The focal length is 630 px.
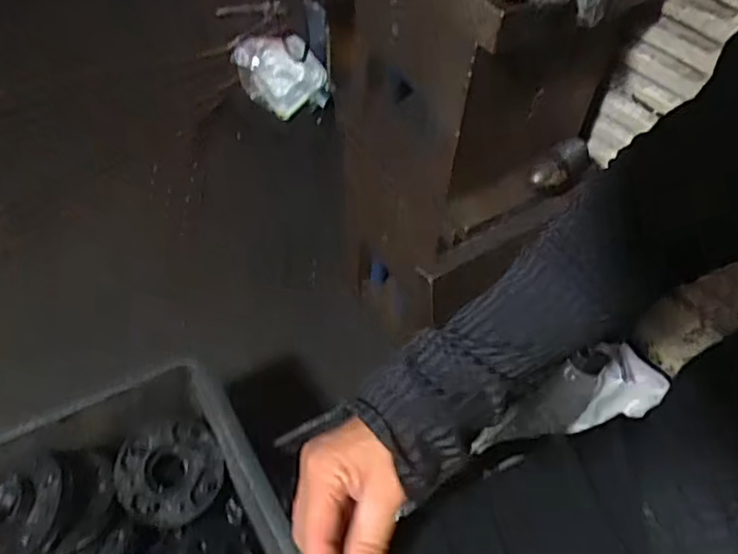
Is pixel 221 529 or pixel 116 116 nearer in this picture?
pixel 221 529

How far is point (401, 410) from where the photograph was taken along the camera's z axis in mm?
364

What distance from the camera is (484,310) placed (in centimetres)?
39.8

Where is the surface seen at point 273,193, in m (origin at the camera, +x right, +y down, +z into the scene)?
(-0.204, -0.179, 1.347)

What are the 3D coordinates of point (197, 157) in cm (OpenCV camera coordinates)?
(-34.9, -24.4, 127.9)

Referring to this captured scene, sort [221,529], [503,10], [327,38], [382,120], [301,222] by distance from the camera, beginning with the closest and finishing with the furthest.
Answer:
[503,10], [221,529], [382,120], [327,38], [301,222]

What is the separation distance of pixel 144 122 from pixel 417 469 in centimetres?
106.0

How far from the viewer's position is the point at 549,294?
38.9 centimetres

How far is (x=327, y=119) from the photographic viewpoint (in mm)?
1214

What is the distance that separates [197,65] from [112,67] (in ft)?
0.516

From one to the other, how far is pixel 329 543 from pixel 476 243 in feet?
1.078

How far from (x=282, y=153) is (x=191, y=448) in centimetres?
78.7

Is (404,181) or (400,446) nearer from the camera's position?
(400,446)

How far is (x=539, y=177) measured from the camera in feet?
1.959

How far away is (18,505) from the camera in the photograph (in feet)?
1.801

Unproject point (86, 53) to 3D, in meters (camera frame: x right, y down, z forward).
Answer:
(-0.504, -0.398, 1.120)

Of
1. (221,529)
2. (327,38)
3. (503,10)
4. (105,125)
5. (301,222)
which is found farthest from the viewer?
(301,222)

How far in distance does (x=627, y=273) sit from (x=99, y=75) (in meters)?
1.083

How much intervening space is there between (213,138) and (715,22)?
36.95 inches

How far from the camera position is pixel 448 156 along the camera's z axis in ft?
1.874

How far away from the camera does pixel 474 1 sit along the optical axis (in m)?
0.446

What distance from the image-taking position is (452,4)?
17.92 inches

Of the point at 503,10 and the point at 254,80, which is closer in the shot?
the point at 503,10
